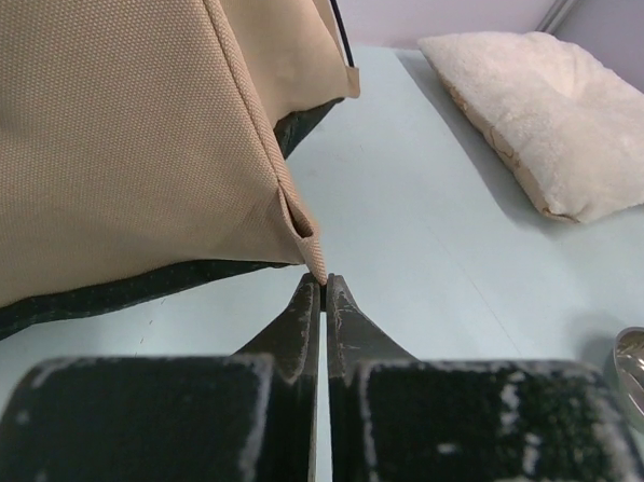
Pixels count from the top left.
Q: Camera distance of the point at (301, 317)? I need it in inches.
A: That's 4.1 inches.
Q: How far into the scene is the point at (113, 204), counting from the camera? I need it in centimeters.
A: About 14.3 centimeters.
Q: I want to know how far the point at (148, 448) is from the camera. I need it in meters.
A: Close to 0.031 meters.
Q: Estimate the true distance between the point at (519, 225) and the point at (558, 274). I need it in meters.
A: Around 0.074 meters, point to point.
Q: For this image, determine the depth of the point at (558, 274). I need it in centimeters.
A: That's 48.9 centimeters.
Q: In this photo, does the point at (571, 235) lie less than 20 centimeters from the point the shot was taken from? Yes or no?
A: no
